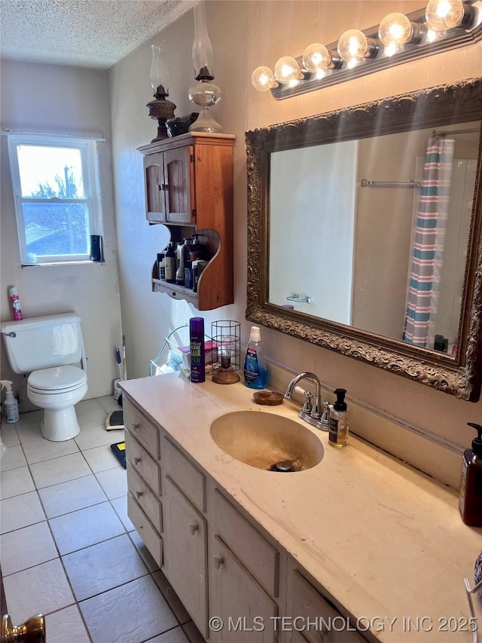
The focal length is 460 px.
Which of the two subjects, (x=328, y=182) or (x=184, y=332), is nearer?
(x=328, y=182)

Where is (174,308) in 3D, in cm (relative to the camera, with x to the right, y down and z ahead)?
(-40, -8, 277)

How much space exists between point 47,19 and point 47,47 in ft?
1.55

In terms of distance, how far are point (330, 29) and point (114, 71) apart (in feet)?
7.24

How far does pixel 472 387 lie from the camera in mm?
1130

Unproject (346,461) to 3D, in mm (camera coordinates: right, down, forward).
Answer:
(312, 412, 1352)

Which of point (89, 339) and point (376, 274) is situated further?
point (89, 339)

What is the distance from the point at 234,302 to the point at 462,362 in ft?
3.78

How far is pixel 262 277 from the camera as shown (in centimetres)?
188

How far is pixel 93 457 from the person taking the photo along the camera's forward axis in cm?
292

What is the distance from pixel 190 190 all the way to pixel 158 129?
1.85 ft

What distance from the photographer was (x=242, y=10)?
1.81m

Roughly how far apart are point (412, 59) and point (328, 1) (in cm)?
42

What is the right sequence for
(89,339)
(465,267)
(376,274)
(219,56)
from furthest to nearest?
(89,339)
(219,56)
(376,274)
(465,267)

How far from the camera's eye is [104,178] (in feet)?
11.3

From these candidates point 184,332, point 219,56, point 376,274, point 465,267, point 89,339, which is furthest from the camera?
point 89,339

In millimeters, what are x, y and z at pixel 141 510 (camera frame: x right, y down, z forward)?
(-436, 826, 2006)

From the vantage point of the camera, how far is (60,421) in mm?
3109

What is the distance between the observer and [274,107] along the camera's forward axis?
1717mm

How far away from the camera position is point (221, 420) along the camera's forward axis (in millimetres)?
1650

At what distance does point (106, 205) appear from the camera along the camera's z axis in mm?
3498

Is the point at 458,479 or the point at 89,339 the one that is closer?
the point at 458,479

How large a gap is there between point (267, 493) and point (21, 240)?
9.20 feet
